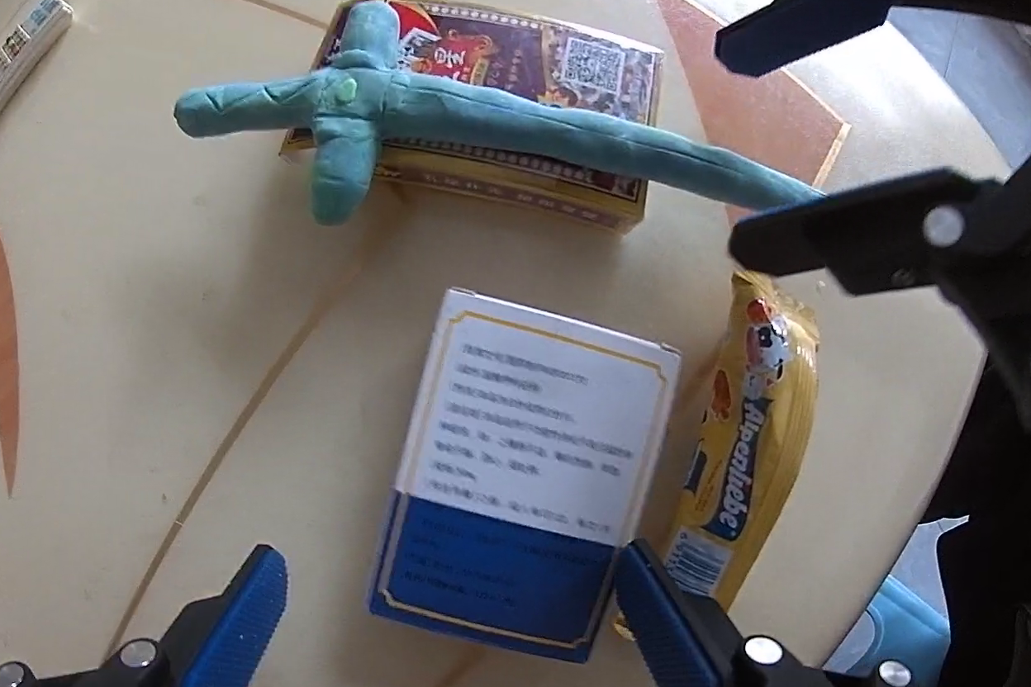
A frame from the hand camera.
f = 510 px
Quick check: width of the white-and-blue printed cardboard box located at <522, 467>? A rough figure will do.
60mm
How far would I have to move to get from the white-and-blue printed cardboard box located at <522, 467> to the crumpled yellow Alpenliebe candy wrapper located at <745, 451> in a straight line? A rough figure will do.
56mm
Please compute the straight-line distance between the long blue-green modelling-clay sword located at <456, 112> and the flat purple-and-gold playing-card box located at <539, 79>. A rough figure will do.
31mm
